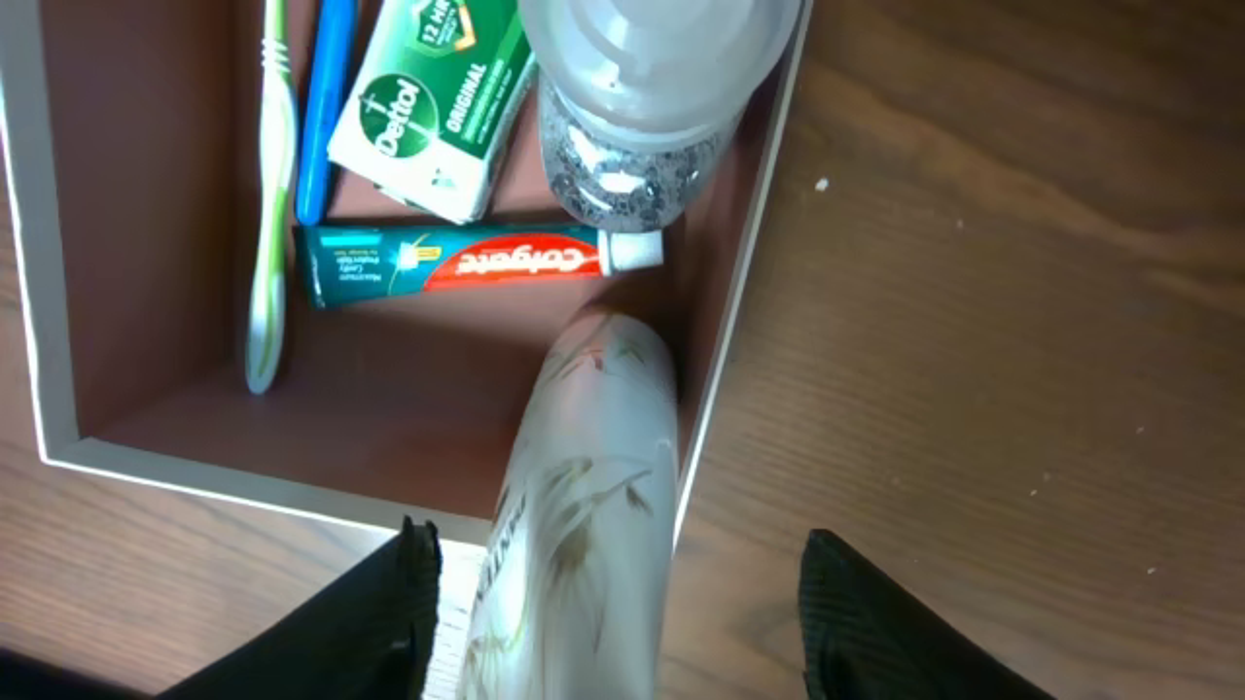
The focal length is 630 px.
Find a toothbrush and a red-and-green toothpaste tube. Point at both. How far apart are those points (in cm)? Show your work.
Toothbrush: at (279, 123), depth ≈ 22.4 cm
Red-and-green toothpaste tube: at (364, 263), depth ≈ 24.3 cm
Gap in the image plane ≈ 5.3 cm
Depth gap = 24.3 - 22.4 = 1.9 cm
Straight-line distance = √(gap in the image plane² + depth gap²) = √(5.3² + 1.9²) = 5.6 cm
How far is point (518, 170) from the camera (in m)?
0.242
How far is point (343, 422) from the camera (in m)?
0.241
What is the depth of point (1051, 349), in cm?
25.4
